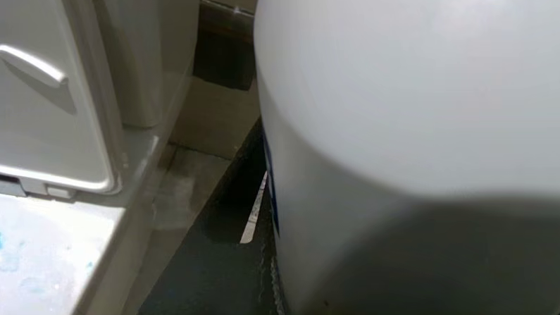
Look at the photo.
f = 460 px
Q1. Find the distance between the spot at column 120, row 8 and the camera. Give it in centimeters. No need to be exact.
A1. 36

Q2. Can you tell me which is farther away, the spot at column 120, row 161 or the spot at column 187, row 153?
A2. spot at column 187, row 153

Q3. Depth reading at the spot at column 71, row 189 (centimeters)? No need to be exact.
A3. 47

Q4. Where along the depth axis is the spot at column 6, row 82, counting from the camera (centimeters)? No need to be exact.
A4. 37

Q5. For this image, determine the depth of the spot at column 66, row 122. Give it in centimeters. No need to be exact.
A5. 39

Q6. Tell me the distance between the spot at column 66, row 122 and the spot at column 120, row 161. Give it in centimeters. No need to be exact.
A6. 6

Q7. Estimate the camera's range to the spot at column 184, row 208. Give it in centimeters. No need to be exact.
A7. 97

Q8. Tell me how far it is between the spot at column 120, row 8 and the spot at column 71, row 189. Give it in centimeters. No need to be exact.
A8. 19

